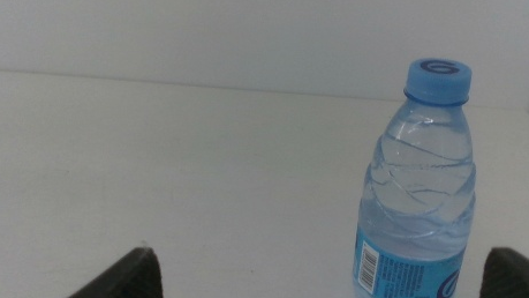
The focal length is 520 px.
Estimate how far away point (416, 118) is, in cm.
26.2
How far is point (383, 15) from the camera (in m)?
0.58
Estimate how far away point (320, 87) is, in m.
0.63
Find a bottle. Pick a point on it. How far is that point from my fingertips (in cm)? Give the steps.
Where the fingertips would meet: at (322, 286), depth ~ 11.9 cm
Bottle: at (417, 200), depth ~ 26.9 cm
Ahead = object depth - fingertip depth = 26.9 - 11.9 = 15.0 cm
Right of the fingertips ~ 5.7 cm
Down from the fingertips ~ -0.4 cm
Total distance = sqrt(ahead**2 + right**2 + down**2) = sqrt(15.0**2 + 5.7**2 + (-0.4)**2) = 16.1 cm
